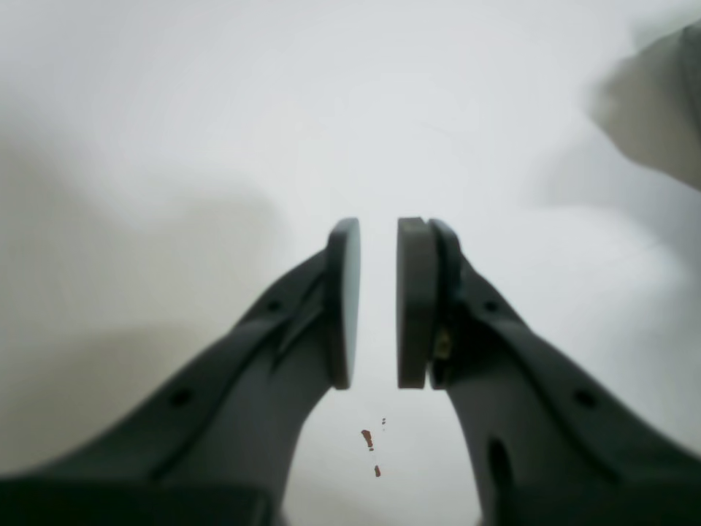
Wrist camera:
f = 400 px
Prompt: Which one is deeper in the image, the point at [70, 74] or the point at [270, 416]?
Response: the point at [70, 74]

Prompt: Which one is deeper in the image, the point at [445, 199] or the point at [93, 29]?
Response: the point at [93, 29]

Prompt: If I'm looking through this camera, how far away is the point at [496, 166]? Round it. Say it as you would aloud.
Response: twenty centimetres

